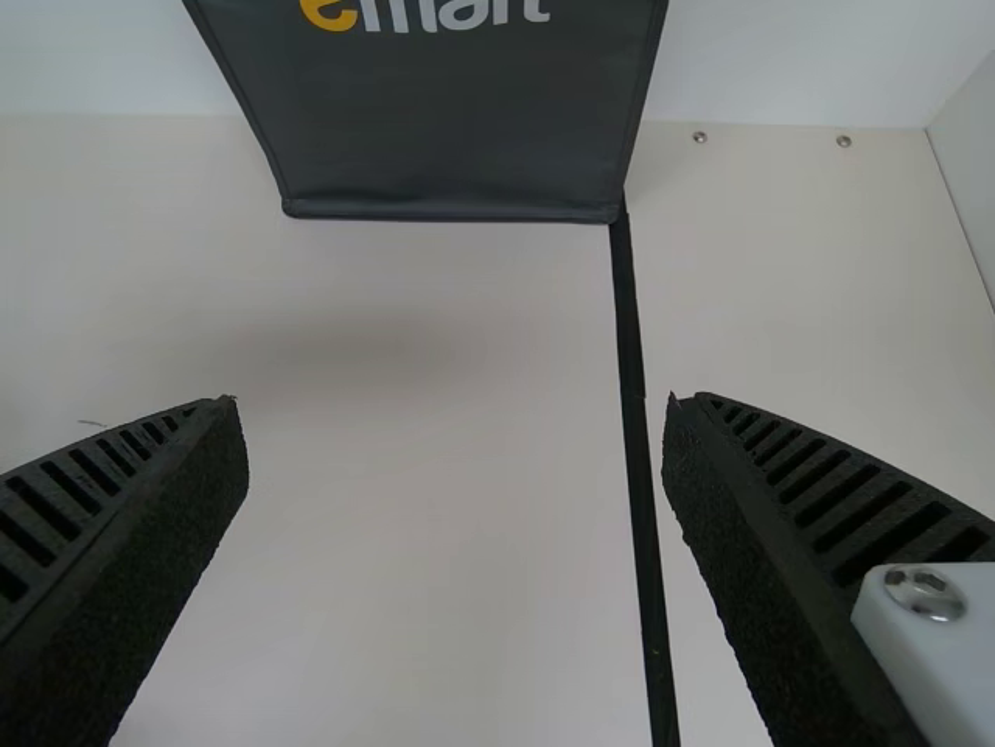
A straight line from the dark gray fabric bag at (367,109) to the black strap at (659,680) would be 0.433 m long.
